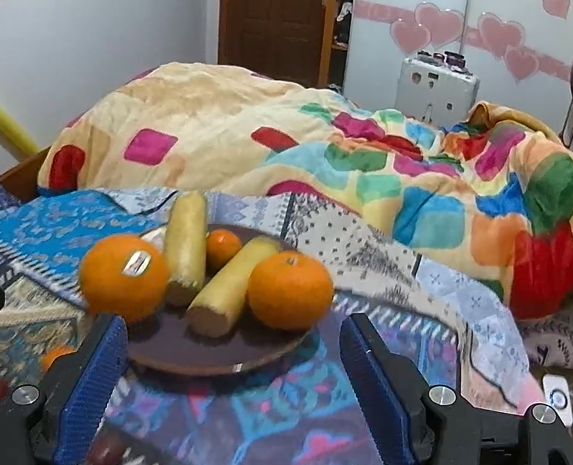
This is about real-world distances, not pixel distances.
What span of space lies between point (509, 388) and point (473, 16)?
74.63 inches

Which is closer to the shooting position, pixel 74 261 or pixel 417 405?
pixel 417 405

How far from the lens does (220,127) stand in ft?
2.33

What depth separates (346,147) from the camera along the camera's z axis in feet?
2.60

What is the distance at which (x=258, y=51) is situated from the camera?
2569 millimetres

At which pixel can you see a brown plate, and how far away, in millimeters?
[179, 354], 251 millimeters

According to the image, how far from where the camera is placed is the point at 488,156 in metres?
0.81

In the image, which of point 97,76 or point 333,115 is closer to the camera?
point 333,115

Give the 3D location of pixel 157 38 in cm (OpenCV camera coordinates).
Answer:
(-75.4, -118.7, 199.4)

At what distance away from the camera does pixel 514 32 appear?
5.057 ft

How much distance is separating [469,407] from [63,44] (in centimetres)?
180.2

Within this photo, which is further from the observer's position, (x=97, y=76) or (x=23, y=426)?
(x=97, y=76)

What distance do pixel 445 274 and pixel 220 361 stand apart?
383 mm

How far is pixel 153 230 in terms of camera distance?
341 mm

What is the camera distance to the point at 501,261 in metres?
0.51

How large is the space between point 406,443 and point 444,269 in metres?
0.49

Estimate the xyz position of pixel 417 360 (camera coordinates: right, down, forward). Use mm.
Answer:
(109, 103, 285)

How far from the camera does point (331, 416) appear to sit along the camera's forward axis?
23.7 centimetres
